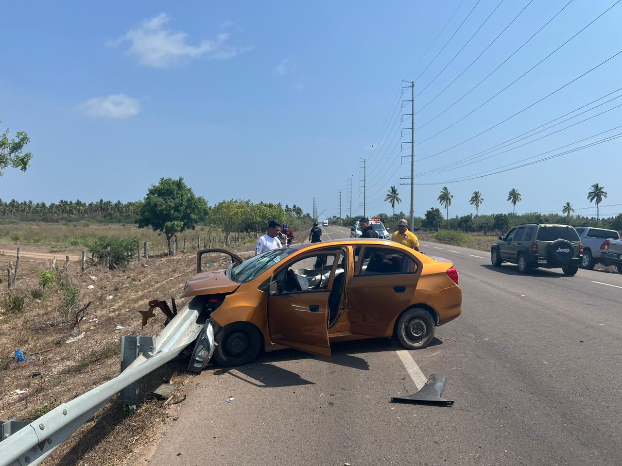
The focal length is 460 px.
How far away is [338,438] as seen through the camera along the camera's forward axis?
159 inches

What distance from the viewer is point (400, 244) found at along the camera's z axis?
686 centimetres

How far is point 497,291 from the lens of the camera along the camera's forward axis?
1224 cm

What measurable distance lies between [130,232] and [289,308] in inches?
2255

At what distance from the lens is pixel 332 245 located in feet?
21.2

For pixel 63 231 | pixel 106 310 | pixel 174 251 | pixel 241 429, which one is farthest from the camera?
pixel 63 231

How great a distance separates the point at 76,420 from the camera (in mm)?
3348

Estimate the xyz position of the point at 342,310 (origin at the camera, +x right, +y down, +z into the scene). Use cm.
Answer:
(43, 105, 620)

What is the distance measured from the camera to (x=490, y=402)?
4.77 m

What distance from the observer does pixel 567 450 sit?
3.78 m

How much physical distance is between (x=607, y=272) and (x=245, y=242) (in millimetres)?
32386

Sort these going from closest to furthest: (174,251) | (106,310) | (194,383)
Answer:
(194,383) < (106,310) < (174,251)

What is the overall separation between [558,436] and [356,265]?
10.4ft

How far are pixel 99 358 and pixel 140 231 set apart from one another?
6016cm

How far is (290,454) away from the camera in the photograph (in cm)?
377

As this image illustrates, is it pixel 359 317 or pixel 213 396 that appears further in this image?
pixel 359 317

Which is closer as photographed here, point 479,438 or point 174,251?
point 479,438

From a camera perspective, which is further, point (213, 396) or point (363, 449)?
point (213, 396)

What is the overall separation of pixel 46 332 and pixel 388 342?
7175mm

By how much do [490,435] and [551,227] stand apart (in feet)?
46.3

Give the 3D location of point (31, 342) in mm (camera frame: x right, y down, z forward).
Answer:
(-5447, 2144, 8883)

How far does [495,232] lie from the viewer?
79312 mm

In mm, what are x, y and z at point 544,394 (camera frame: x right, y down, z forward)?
(2553, 1763, 4977)
